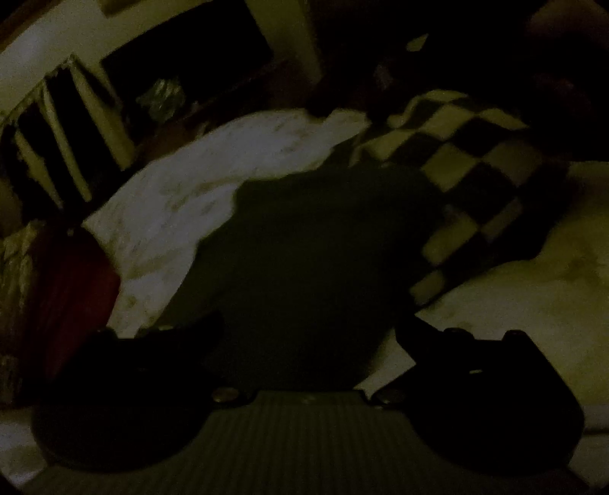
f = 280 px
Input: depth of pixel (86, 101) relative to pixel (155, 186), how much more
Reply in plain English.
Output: The difference in camera distance, pixel (86, 101) minus pixel (155, 186), is 0.53 metres.
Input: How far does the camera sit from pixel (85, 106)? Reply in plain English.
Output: Pixel (85, 106) appears at a camera distance of 1.30 metres.
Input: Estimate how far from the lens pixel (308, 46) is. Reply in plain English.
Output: Pixel (308, 46) appears at a camera distance of 1.71 metres.
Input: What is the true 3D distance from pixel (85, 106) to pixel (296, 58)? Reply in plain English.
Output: Taking depth into account, pixel (85, 106) and pixel (296, 58) are 1.58 metres apart.
